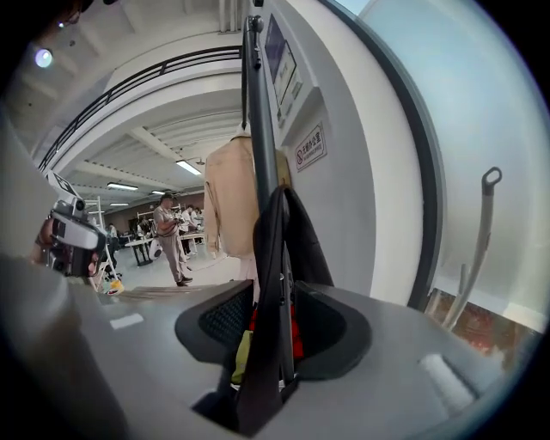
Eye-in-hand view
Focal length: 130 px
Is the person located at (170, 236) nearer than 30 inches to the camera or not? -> no
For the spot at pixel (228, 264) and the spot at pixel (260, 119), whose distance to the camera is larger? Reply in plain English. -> In terms of distance to the camera, between the spot at pixel (228, 264) and the spot at pixel (260, 119) the larger belongs to the spot at pixel (228, 264).
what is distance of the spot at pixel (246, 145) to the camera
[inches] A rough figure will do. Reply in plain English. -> The distance from the camera to the spot at pixel (246, 145) comes out to 28 inches.
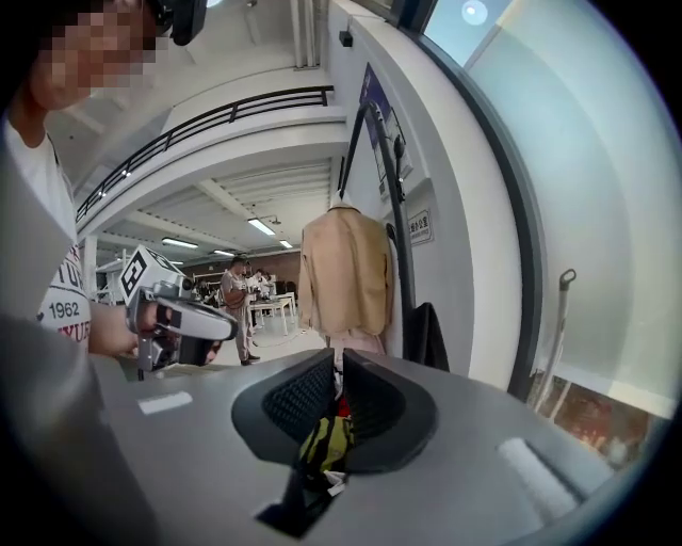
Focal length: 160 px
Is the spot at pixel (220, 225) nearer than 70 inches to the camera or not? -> no
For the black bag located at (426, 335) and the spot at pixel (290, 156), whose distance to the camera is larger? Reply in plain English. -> In terms of distance to the camera, between the black bag located at (426, 335) and the spot at pixel (290, 156) the larger belongs to the spot at pixel (290, 156).
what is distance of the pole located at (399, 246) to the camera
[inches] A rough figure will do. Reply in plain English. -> The distance from the camera to the pole located at (399, 246) comes out to 11 inches.
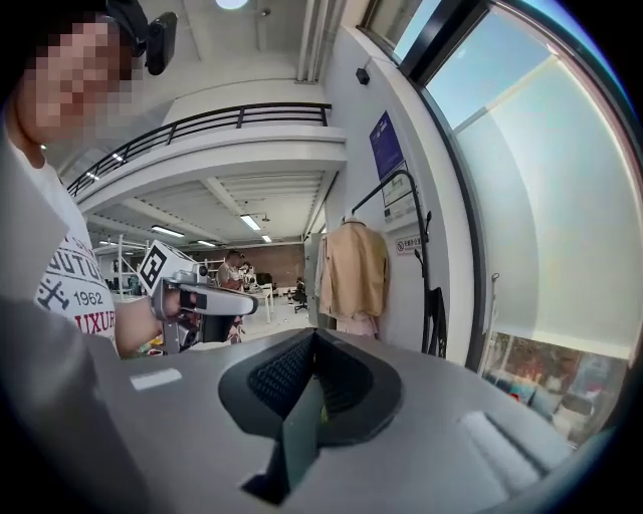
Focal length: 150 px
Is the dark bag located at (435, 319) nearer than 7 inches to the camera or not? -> no
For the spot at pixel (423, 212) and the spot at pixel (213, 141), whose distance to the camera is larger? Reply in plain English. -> In terms of distance to the camera, between the spot at pixel (423, 212) and the spot at pixel (213, 141) the larger belongs to the spot at pixel (213, 141).
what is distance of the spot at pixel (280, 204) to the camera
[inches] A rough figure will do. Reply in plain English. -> The distance from the camera to the spot at pixel (280, 204) comes out to 145 inches.
